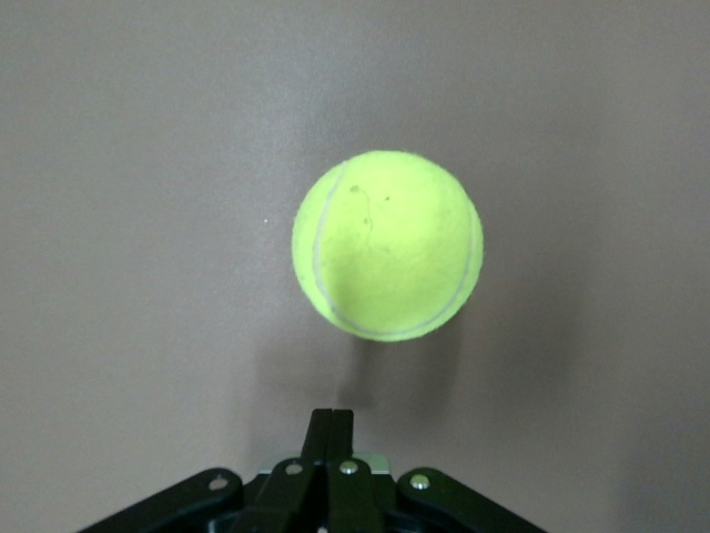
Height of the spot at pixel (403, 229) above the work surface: 0.051m
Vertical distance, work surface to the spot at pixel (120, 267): 0.000m
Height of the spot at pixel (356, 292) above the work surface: 0.047m
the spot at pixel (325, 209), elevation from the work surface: 0.046m
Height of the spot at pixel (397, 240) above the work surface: 0.051m
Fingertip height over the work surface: 0.020m
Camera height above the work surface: 0.179m
